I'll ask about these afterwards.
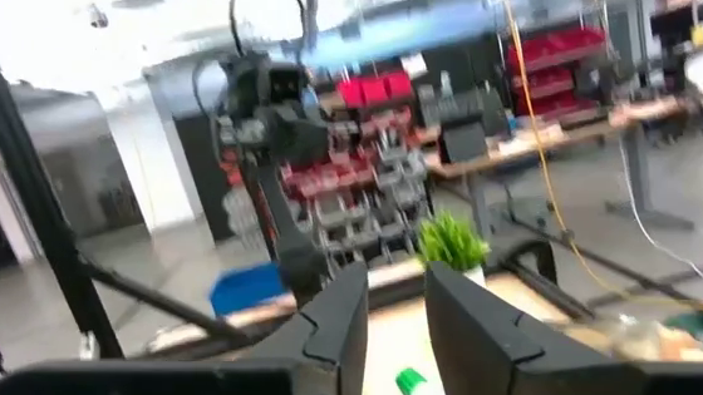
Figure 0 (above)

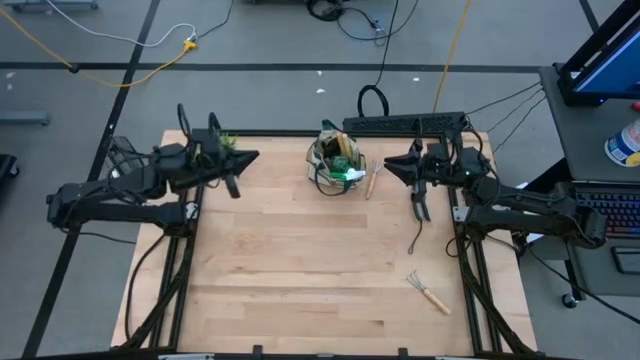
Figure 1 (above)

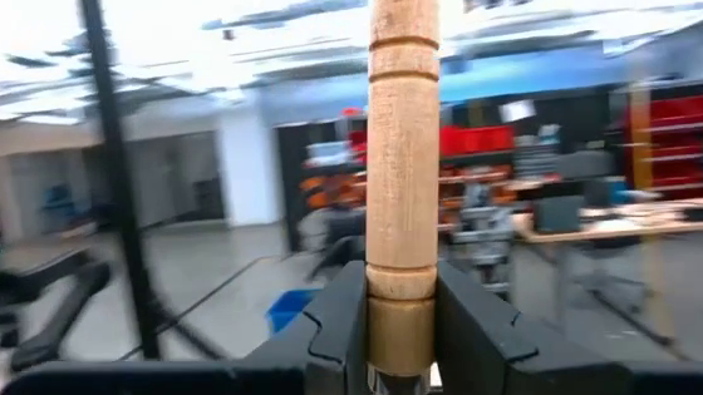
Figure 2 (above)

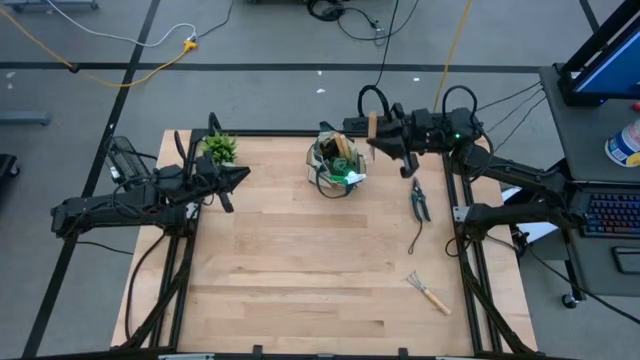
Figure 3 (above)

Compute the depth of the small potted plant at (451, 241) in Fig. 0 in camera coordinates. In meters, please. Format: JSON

{"answer_m": 0.61}

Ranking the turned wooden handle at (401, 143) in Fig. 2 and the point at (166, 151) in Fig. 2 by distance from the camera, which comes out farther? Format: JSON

{"answer": "point at (166, 151) in Fig. 2"}

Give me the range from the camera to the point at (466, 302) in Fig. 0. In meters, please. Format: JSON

{"answer_m": 0.08}

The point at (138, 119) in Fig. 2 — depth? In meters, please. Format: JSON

{"answer_m": 5.19}

